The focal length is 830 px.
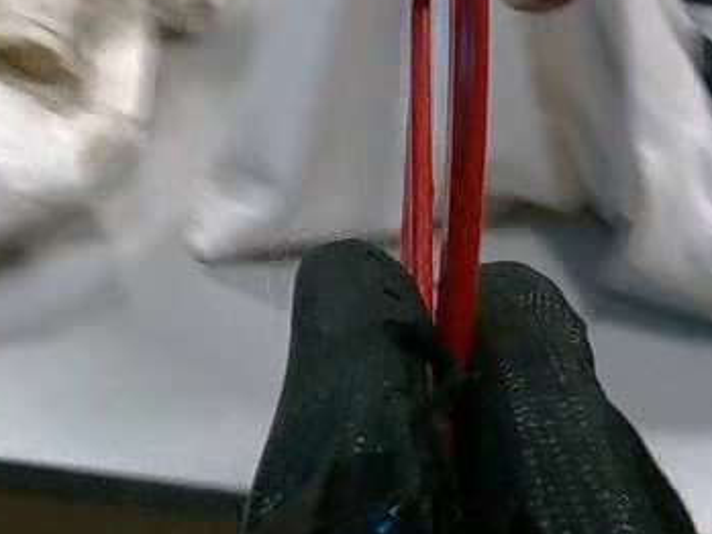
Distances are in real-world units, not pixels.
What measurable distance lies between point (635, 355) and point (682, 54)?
0.113 m

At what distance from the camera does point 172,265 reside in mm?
319

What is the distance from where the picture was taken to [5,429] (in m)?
0.257

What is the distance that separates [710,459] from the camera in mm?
274

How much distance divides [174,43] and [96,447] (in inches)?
11.50

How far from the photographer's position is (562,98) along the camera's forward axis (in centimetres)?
31.5

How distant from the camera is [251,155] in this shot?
0.329 metres

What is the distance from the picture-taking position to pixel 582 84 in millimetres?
306

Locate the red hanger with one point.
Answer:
(445, 45)

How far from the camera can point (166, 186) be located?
360 millimetres

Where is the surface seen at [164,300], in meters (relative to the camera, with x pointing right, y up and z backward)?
(-0.070, -0.012, -0.306)

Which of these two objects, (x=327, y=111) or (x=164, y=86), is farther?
(x=164, y=86)

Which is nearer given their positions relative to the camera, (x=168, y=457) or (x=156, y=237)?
(x=168, y=457)

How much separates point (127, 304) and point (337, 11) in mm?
130

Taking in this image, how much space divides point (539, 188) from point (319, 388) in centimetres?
28.9

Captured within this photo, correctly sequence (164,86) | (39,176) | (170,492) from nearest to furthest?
(170,492) → (39,176) → (164,86)

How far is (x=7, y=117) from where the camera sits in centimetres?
32.9

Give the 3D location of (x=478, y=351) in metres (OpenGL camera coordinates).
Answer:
(0.011, -0.008, -0.075)
